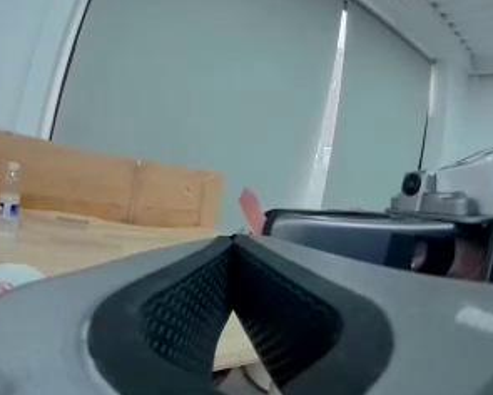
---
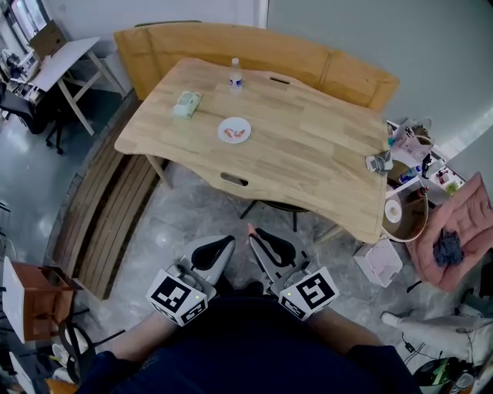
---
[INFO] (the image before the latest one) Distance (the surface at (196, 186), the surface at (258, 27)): 1.1 m
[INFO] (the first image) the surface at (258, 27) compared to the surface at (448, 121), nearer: the surface at (258, 27)
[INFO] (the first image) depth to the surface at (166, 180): 1.1 m
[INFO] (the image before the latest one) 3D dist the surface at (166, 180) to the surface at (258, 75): 0.9 m
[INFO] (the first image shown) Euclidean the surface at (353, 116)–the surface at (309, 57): 0.7 m
